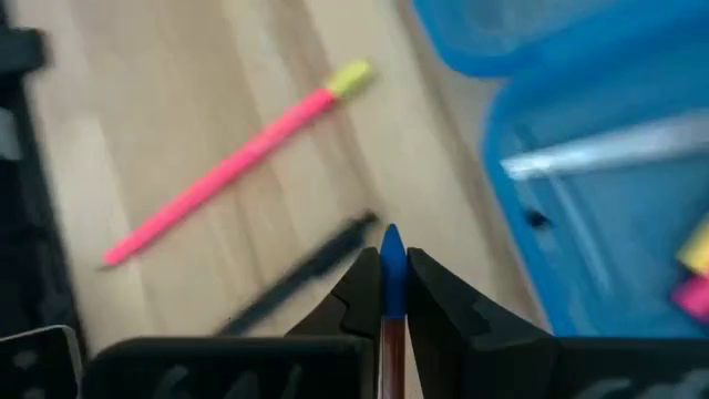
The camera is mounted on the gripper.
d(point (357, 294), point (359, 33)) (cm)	15.5
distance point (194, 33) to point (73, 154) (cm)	10.4
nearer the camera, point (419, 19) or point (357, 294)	point (357, 294)
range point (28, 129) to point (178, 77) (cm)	10.9
